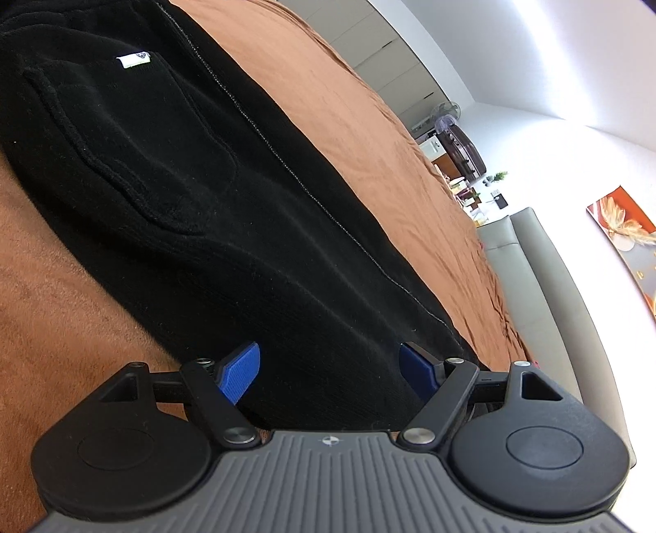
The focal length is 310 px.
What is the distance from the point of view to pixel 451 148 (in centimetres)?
217.3

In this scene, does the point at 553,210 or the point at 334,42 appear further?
the point at 334,42

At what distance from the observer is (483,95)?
277.7cm

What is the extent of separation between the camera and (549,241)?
1.465 metres

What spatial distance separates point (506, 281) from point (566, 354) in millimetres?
557

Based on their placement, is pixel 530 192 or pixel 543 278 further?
pixel 530 192

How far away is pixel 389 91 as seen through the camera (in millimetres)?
2872

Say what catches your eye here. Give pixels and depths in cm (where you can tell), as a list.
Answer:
- black pants [197, 197]
- small white label [133, 60]
- grey sofa [533, 263]: 147.0 cm
- brown bedcover [369, 123]

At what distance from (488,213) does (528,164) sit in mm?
659

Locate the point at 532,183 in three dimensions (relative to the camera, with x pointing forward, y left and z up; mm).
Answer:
(1897, -1551, 736)

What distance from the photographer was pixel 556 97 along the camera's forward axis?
5.987 ft

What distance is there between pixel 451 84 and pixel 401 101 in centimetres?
66.8

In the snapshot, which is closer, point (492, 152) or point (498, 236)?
point (498, 236)

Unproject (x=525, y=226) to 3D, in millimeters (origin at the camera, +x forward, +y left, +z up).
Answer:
(1617, -1218, 327)

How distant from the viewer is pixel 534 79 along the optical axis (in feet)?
6.159

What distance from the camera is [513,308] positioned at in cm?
141.5

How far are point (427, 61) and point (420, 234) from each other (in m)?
3.149

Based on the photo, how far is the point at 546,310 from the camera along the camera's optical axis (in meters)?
1.289
